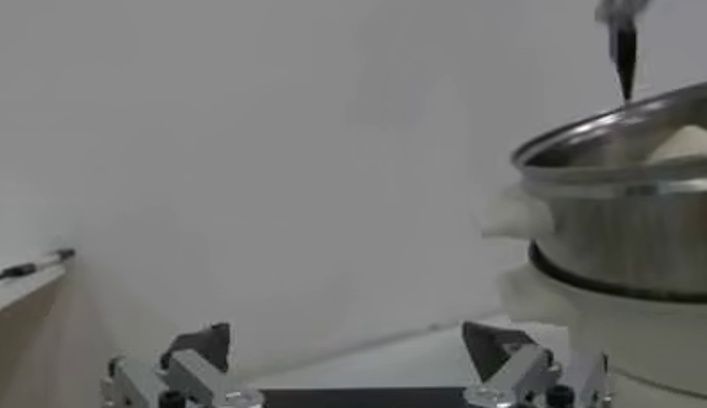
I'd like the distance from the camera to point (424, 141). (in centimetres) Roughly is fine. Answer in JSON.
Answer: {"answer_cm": 69}
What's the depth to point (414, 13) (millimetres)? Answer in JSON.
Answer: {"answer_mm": 664}
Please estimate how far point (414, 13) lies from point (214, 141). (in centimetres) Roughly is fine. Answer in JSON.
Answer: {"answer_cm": 28}
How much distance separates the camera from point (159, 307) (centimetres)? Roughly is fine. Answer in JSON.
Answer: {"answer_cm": 74}
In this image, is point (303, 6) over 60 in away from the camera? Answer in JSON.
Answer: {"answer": false}
